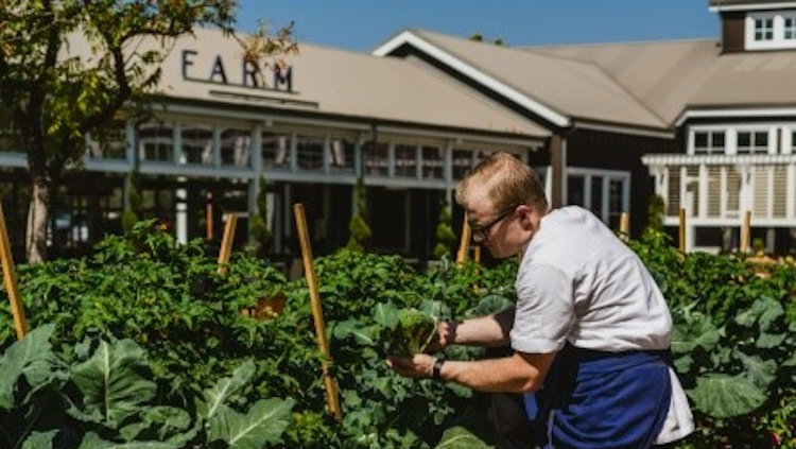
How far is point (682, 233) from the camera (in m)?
11.078
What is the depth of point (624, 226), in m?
11.039
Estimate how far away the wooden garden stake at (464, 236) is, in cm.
911.7
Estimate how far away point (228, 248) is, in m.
7.393
